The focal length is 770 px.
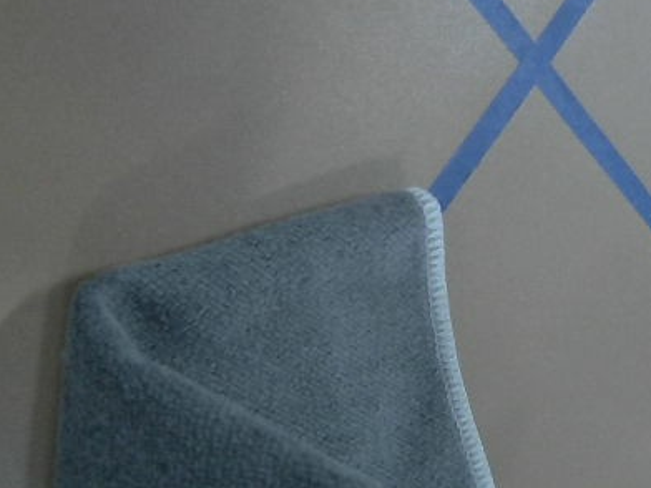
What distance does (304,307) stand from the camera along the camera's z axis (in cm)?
22.9

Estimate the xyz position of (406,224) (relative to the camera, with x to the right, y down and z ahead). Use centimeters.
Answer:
(2.5, -0.6, 24.0)

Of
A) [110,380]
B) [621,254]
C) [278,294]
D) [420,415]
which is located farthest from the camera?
[621,254]

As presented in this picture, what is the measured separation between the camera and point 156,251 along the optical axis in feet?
0.709

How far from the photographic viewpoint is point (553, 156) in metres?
0.276

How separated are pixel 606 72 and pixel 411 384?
0.141 meters

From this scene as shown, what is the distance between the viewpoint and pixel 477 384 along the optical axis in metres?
0.271

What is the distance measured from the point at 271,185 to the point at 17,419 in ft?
0.299

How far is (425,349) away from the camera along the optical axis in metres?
0.251

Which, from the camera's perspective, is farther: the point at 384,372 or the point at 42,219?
the point at 384,372

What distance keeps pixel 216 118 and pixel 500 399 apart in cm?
14.3

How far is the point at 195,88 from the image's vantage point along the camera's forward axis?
0.217m

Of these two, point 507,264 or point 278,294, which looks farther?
point 507,264

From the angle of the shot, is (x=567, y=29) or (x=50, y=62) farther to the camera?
(x=567, y=29)

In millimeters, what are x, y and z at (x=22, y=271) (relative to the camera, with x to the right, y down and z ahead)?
(-76, 7, 203)

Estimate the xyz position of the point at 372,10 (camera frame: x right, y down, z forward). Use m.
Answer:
(0.015, -0.073, 0.238)

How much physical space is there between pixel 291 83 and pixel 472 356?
114 millimetres

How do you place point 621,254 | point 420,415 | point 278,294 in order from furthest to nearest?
point 621,254
point 420,415
point 278,294

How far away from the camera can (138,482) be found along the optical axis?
0.622 feet

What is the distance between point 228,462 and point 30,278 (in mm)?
71

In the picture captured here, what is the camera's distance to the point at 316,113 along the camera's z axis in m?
0.233

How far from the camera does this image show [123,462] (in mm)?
192

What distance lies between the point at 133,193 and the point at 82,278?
0.084ft
